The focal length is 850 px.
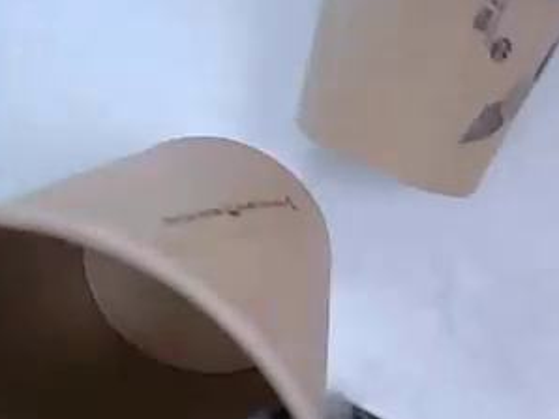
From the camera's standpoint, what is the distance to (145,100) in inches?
11.38

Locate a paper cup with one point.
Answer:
(51, 384)

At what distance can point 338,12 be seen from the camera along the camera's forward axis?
0.658ft

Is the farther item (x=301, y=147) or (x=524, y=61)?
(x=301, y=147)

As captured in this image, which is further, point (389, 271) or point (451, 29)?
point (389, 271)

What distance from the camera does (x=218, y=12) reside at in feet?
0.912

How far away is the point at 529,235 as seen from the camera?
0.815ft

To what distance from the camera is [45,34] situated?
30.0 cm

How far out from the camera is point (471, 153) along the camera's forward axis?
209 millimetres

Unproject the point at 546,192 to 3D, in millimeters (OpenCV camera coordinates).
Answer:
(79, -5, 246)

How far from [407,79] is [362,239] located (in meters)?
0.082

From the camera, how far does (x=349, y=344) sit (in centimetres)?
27.0

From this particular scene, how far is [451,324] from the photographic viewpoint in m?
0.258

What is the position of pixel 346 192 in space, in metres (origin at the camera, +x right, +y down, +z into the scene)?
(0.021, -0.005, 0.268)

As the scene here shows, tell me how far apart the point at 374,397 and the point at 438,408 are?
0.069 feet

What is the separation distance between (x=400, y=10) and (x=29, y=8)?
6.29 inches

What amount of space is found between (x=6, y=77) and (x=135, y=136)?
0.052 meters
